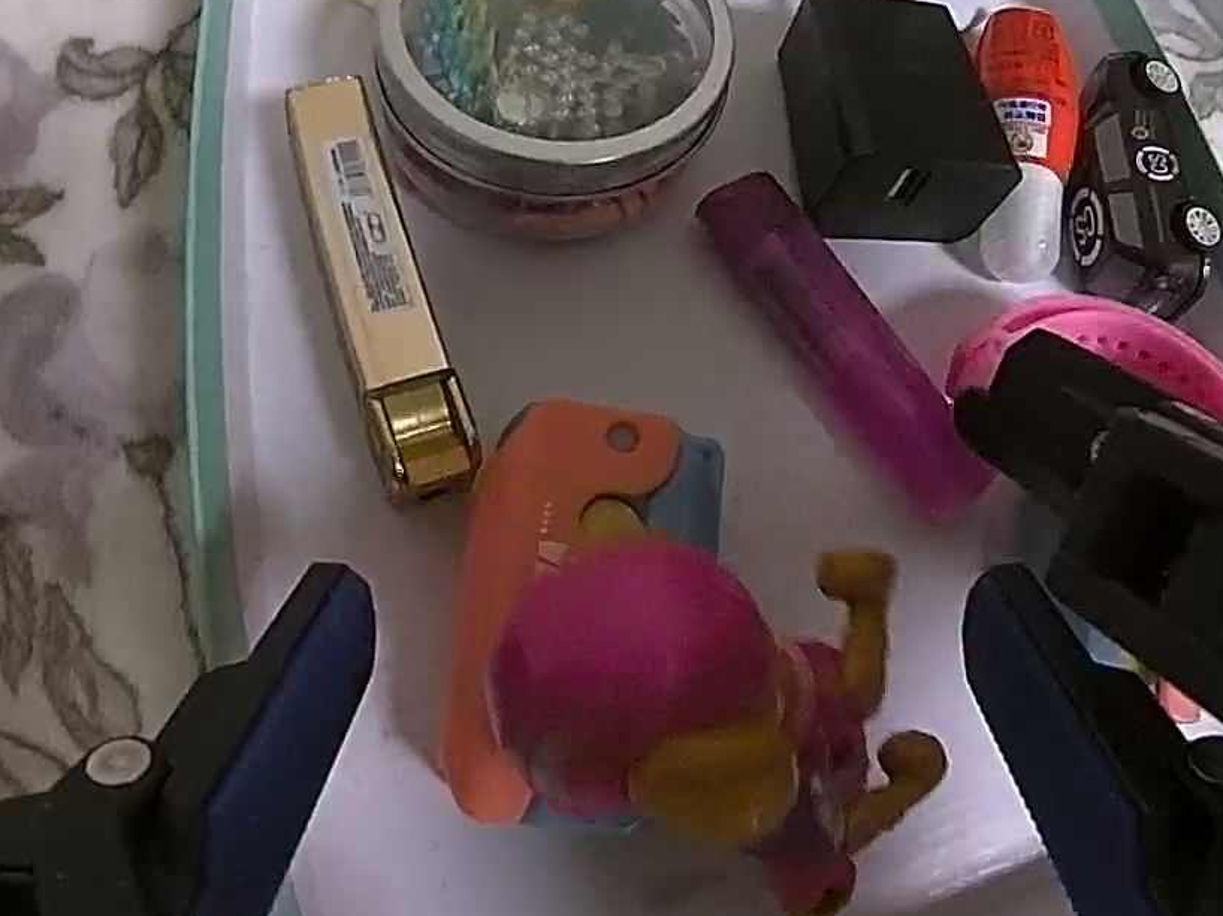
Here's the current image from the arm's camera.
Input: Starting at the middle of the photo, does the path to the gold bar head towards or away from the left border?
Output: towards
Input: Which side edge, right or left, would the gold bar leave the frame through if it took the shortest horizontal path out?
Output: left
